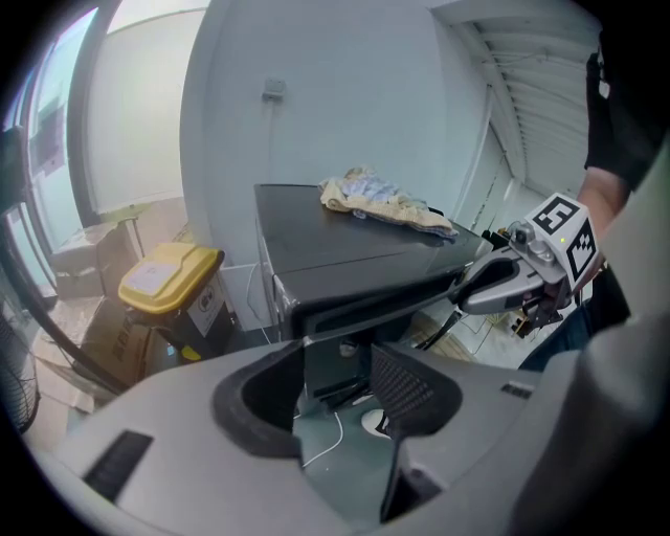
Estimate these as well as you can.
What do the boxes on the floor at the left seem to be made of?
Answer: Brown cardboard
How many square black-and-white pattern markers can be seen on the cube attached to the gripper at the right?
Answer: Two square markers can be seen on the cube.
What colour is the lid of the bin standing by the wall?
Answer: The lid of the bin is yellow.
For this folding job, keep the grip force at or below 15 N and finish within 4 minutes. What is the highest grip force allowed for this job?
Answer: The highest grip force allowed is 15 N.
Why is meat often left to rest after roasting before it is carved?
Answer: Resting helps the meat hold on to its juices when it is cut.
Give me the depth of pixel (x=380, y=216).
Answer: about 25.3cm
